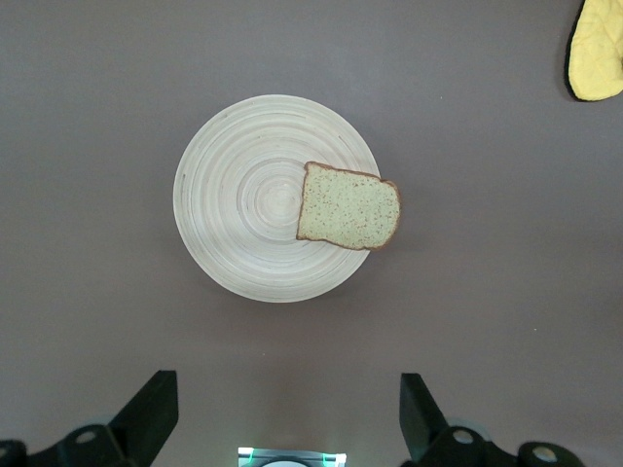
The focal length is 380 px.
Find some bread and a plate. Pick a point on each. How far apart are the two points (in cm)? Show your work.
Bread: at (348, 206), depth: about 53.2 cm
Plate: at (243, 204), depth: about 56.8 cm
Offset in the image plane: about 15.5 cm
Depth offset = 56.8 - 53.2 = 3.6 cm
Distance = sqrt(offset in the image plane^2 + depth offset^2) = sqrt(15.5^2 + 3.6^2) = 15.9 cm
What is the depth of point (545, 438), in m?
0.684
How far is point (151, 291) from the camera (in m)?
0.610
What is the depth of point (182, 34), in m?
0.522
